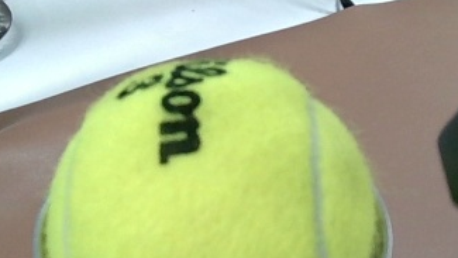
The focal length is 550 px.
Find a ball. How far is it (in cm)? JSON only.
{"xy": [210, 223], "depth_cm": 8.4}
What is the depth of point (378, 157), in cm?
45.6
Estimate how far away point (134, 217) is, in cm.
8.5
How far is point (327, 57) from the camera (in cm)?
55.1
